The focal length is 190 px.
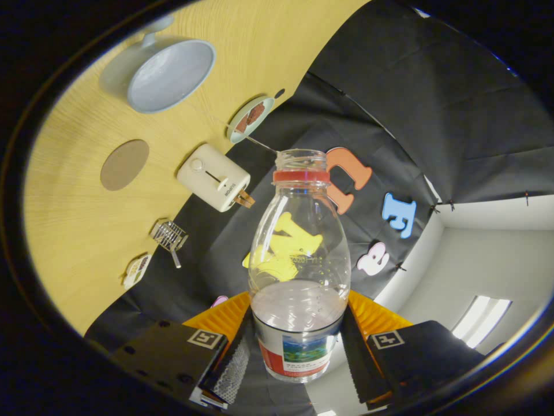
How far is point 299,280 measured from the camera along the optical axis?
84 mm

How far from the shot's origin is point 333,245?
0.088 meters

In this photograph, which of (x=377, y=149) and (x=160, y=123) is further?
(x=377, y=149)

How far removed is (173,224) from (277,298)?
55.2cm

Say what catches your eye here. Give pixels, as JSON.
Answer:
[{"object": "round brown coaster", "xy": [124, 164]}, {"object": "small packet", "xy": [136, 270]}, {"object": "pale blue cup", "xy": [169, 75]}, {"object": "little wire rack", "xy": [169, 236]}, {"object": "wooden table", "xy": [74, 231]}, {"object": "clear plastic bottle", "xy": [298, 266]}]

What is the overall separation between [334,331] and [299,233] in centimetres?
7.2

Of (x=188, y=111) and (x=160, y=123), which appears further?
(x=188, y=111)

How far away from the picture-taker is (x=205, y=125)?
1.193 feet

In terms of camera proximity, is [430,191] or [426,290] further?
[426,290]

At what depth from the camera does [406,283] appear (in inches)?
51.81

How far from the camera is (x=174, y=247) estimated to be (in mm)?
510

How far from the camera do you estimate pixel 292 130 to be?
31.74 inches

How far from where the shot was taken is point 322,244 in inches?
3.41

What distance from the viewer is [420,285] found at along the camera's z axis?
1391 millimetres

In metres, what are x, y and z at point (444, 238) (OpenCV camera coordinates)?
(1.871, 0.386, 1.488)

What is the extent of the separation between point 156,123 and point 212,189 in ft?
0.746

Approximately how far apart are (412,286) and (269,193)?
175.8 centimetres

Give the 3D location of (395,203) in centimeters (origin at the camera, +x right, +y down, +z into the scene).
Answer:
(75.3, -4.3, 104.8)
